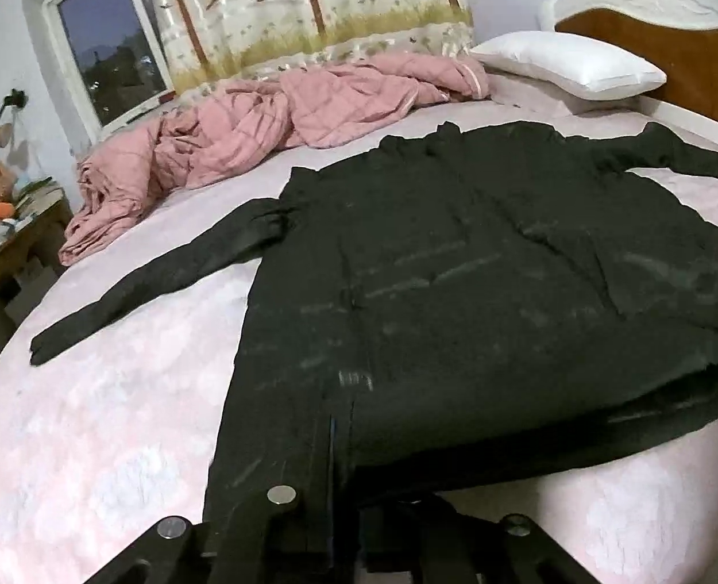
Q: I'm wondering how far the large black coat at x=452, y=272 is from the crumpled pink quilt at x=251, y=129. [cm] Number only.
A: 90.7
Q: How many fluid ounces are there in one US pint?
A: There are 16 US fluid ounces in one US pint.
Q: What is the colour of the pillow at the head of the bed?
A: White
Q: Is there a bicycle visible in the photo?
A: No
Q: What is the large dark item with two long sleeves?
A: A garment, such as a coat
